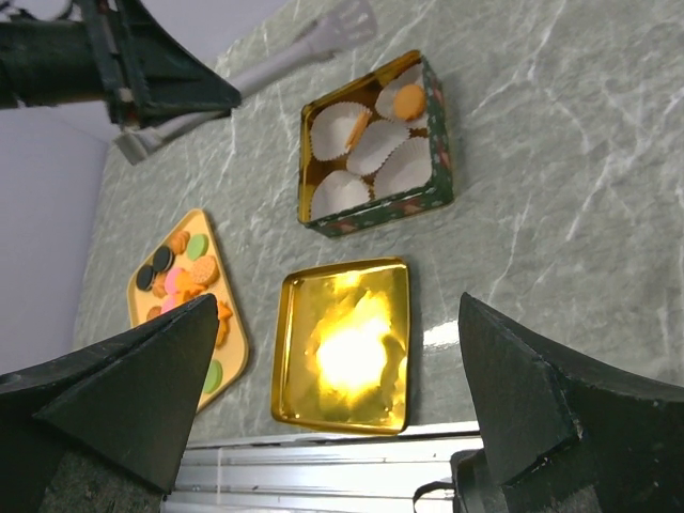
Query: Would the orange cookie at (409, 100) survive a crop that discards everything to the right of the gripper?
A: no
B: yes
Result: A: no
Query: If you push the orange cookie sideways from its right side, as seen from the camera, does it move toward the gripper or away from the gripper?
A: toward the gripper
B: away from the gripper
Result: A: toward the gripper
